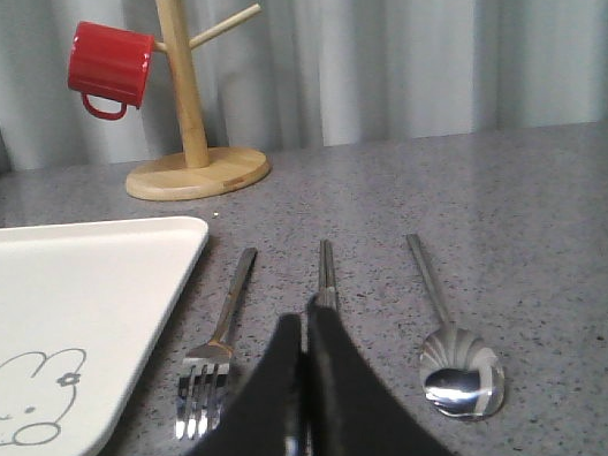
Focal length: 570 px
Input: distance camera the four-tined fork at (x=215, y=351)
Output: The four-tined fork at (x=215, y=351) sits about 27.8 cm away.
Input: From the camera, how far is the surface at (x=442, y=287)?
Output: Depth: 34.5 cm.
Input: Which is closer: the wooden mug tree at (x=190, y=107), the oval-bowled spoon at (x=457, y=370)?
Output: The oval-bowled spoon is nearer the lens.
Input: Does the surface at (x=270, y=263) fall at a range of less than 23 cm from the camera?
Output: no
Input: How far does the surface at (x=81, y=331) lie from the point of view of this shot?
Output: Close to 33.5 cm.
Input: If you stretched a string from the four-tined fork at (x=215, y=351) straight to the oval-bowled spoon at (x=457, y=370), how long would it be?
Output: Straight line: 11.3 cm.
